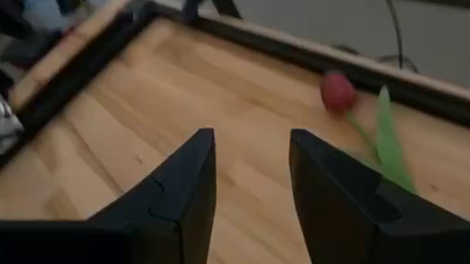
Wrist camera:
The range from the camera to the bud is 38 centimeters.
